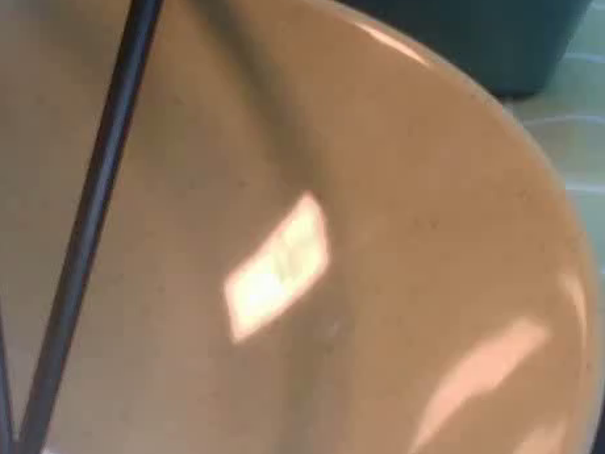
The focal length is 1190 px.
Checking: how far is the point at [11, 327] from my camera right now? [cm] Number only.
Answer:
30
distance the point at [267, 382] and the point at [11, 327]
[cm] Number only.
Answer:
7
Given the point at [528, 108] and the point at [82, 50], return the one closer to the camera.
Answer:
point at [82, 50]
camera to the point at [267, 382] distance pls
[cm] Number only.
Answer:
28
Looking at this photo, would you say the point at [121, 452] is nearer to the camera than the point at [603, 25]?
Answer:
Yep.
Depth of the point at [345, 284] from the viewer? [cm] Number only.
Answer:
28
